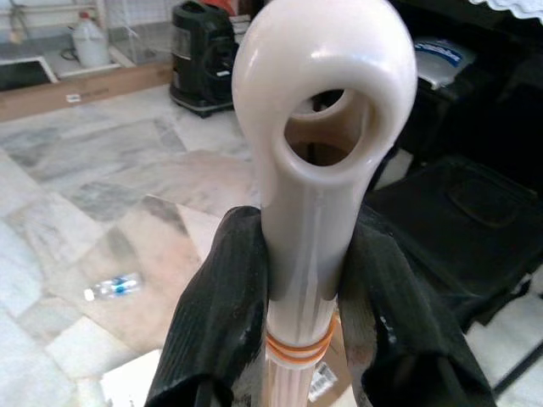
Give me the depth of pixel (167, 230).
[1] 57.9 cm [2] 102.2 cm
-> 2
Which is nearer to us in this shot, pixel (80, 181) or pixel (86, 261)?
[1] pixel (80, 181) [2] pixel (86, 261)
-> 2
Out of pixel (91, 382) and pixel (303, 245), which one is the farther away?
[1] pixel (91, 382) [2] pixel (303, 245)
-> 1
Next: pixel (135, 220) or pixel (141, 304), which is closer to the camera?
[1] pixel (141, 304) [2] pixel (135, 220)
-> 1
